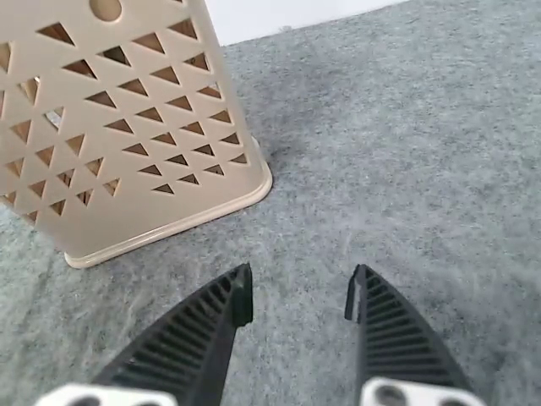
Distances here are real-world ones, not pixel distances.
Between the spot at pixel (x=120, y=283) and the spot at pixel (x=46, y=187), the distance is 2.7 inches.
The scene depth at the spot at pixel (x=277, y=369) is 6.7 inches.
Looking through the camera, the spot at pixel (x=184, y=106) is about 8.0 inches away.
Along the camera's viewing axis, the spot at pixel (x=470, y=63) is 11.2 inches out.
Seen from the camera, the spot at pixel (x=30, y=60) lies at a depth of 6.5 inches.
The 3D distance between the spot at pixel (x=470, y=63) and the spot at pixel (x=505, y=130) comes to 3.1 inches.
